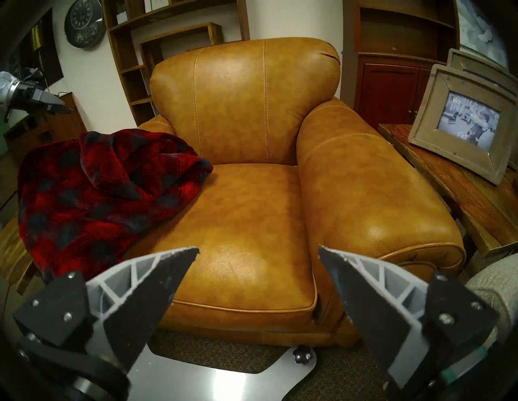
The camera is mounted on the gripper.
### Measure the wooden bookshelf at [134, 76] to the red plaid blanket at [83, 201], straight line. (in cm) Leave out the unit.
175.3

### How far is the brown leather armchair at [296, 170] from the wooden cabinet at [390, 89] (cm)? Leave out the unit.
113.9

